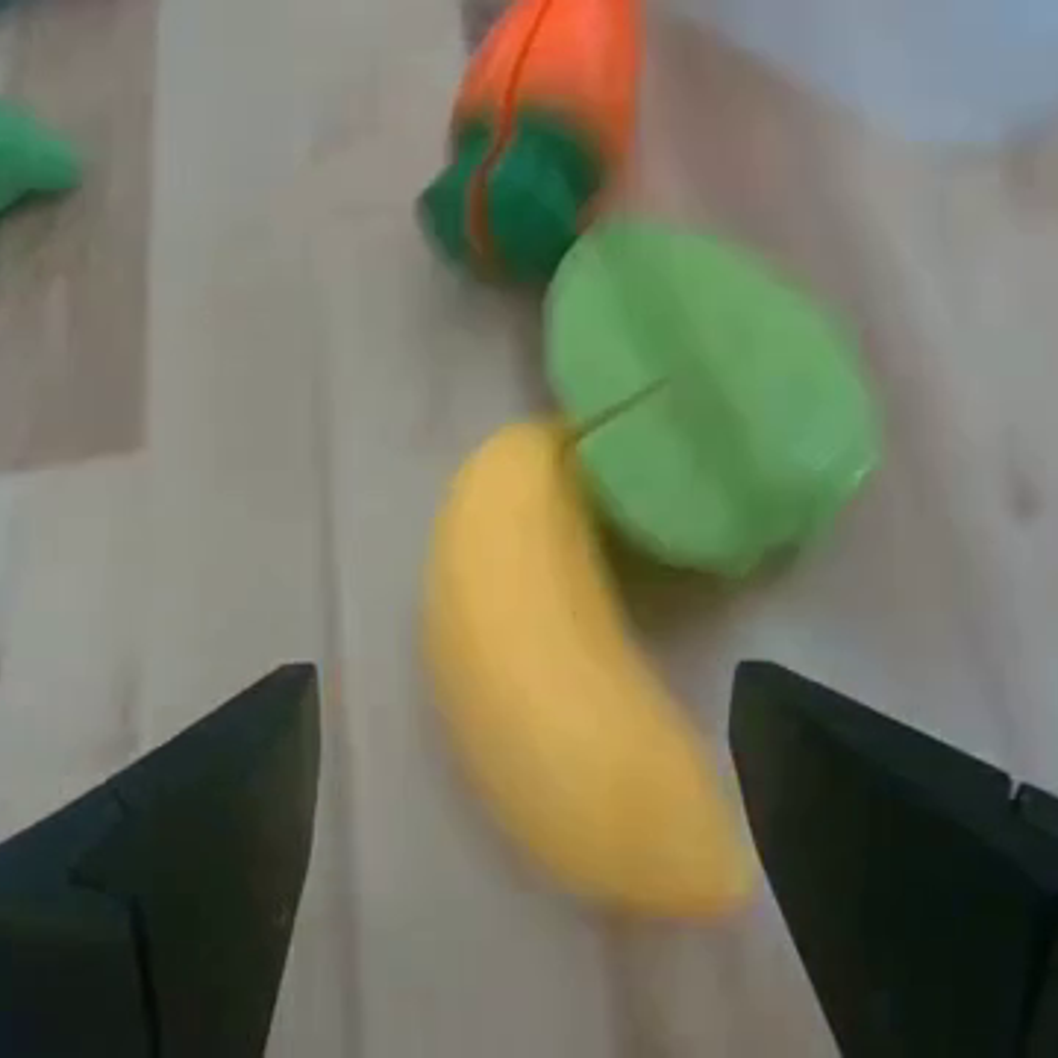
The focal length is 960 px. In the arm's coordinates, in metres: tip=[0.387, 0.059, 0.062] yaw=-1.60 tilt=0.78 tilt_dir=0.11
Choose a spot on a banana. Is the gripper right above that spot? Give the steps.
Banana: at (568, 706)
Spot straight below the gripper: (549, 767)
Error right in the image ≈ 0.003 m
Error up in the image ≈ 0.009 m
Image right, in the arm's axes = (cos(yaw), sin(yaw)) = (cos(-1.60), sin(-1.60)) = (-0.029, -1.000)
Image up, in the arm's axes = (-sin(yaw), cos(yaw)) = (1.000, -0.029)
Move = error right × image right + error up × image up = 0.003 × (-0.029, -1.000) + 0.009 × (1.000, -0.029) = (0.009, -0.003) m
New position = tip + move = (0.387, 0.059) + (0.009, -0.003) = (0.396, 0.056) m
Length of the move = √(0.009² + (-0.003)²) = 0.009 m
Lined up (within 0.02 m)? 0.009 < 0.02, so yes
